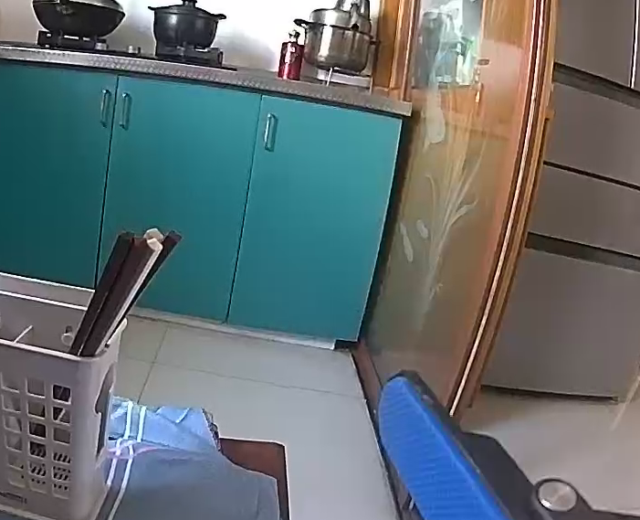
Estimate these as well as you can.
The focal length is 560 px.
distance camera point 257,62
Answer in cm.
204.5
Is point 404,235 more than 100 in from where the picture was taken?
No
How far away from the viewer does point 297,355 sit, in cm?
174.5
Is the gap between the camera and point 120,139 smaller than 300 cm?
Yes
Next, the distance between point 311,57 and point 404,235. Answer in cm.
80.4
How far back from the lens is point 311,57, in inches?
77.1
